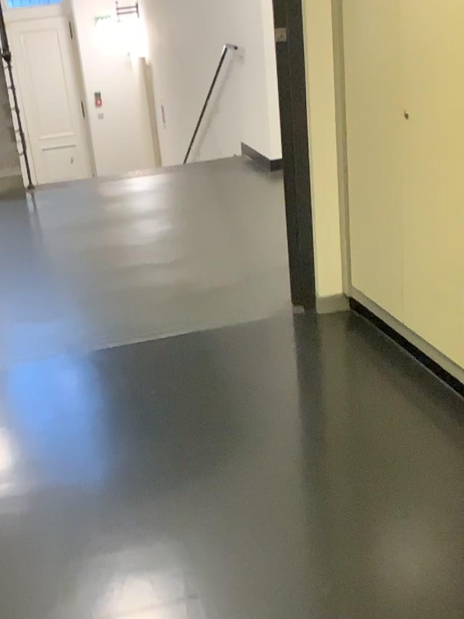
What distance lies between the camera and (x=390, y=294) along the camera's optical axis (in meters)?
3.68

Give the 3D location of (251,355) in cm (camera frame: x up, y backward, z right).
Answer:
(-19, -386, 8)

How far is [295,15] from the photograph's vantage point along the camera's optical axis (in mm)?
3852

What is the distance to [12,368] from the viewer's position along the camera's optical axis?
3945 millimetres

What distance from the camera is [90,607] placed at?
2329 mm

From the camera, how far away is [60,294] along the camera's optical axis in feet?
16.1

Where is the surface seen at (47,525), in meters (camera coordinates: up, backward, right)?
(-0.65, -2.72, -0.56)

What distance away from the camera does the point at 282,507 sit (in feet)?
8.86

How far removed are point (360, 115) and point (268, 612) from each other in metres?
2.10

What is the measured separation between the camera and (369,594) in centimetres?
228

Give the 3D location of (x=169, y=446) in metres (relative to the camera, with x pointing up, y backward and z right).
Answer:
(-0.47, -3.14, -0.22)

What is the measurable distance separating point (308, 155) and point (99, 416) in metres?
1.46

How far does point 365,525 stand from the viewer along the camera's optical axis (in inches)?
101

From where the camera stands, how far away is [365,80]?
3.57 meters
